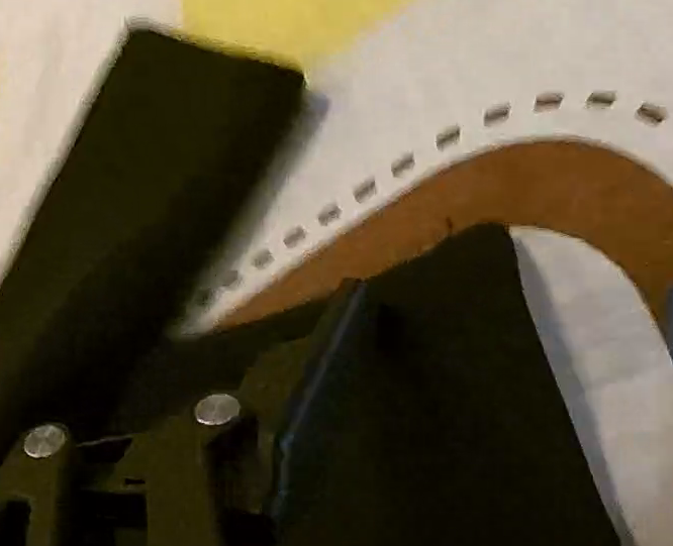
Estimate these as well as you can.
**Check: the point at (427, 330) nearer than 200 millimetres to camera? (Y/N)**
Y.

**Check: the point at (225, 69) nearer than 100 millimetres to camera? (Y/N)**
N.

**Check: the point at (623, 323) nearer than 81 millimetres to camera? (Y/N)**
N.

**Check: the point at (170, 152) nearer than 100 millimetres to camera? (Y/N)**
N.

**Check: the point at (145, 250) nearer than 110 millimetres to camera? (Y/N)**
N.

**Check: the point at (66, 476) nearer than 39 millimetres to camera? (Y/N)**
N.

